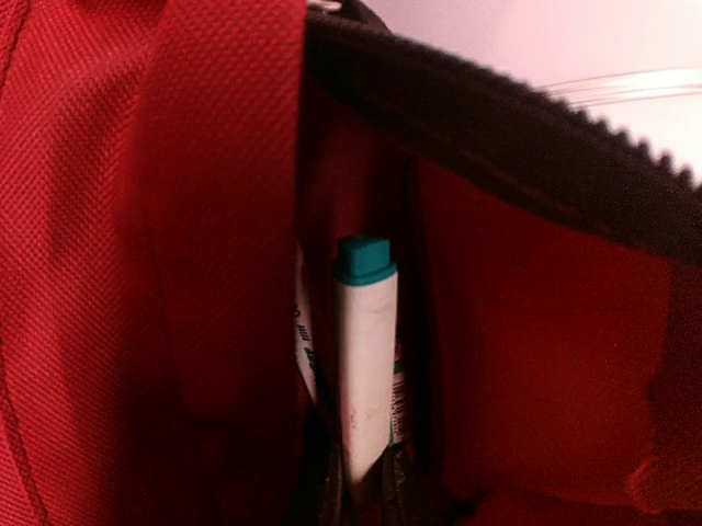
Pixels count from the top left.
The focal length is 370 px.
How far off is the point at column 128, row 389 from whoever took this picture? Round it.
roughly 7 cm
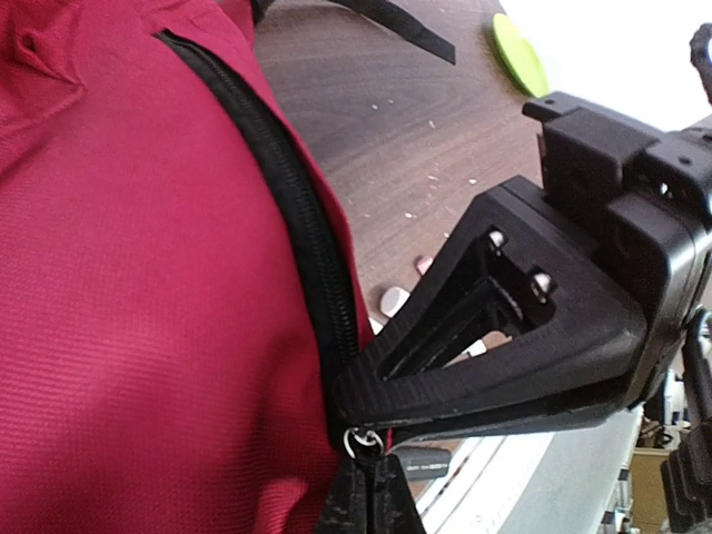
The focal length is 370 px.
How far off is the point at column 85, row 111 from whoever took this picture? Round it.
roughly 8 cm
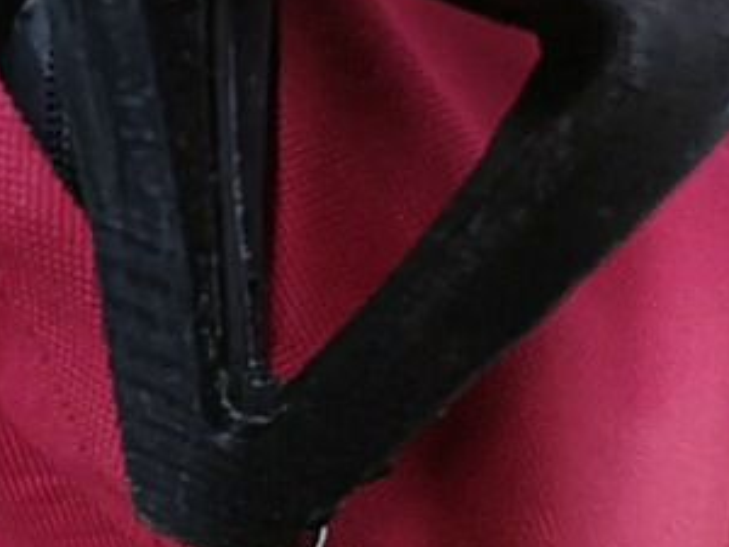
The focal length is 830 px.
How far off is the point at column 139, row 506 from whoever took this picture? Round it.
roughly 8 cm
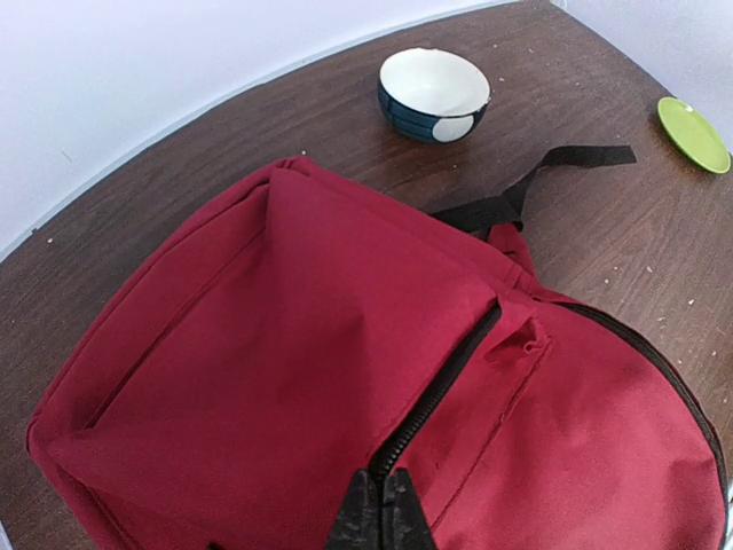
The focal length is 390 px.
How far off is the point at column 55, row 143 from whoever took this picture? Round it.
roughly 30 cm
